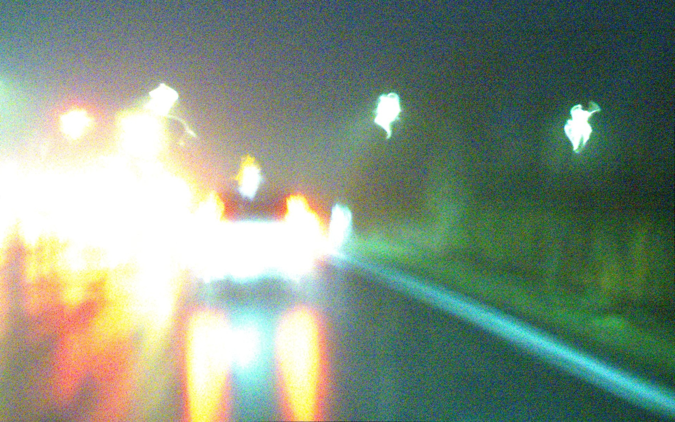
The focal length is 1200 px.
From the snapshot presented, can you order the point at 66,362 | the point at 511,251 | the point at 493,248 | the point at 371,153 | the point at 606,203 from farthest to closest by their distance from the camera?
the point at 371,153 > the point at 493,248 > the point at 511,251 > the point at 606,203 > the point at 66,362

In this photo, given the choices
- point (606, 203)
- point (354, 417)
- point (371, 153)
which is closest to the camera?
point (354, 417)

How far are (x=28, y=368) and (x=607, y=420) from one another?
191 inches

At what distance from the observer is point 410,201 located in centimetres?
3677

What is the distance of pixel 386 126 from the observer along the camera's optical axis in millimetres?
43391

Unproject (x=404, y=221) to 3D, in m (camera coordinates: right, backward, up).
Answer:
(2.06, -35.94, -0.44)

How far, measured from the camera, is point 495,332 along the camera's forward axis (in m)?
13.2

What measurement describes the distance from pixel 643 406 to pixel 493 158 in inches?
839

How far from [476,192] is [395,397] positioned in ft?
72.0

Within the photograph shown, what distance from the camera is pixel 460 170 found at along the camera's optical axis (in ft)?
99.9

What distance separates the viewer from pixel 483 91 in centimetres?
3150

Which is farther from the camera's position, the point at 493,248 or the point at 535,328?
the point at 493,248

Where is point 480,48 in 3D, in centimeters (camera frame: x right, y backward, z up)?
(380, -3158, 413)

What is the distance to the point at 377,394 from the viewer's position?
8.97m

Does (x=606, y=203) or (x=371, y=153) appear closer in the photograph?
(x=606, y=203)

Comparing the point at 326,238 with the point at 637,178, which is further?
the point at 637,178

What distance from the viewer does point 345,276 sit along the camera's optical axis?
15.7 metres

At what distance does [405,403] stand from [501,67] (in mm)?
23466

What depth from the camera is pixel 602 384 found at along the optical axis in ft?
32.3

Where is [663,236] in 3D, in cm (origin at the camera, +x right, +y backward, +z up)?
(534, -1962, -48)

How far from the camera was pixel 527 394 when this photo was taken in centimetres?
905

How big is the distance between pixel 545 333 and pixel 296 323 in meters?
4.30

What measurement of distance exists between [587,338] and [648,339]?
0.61m
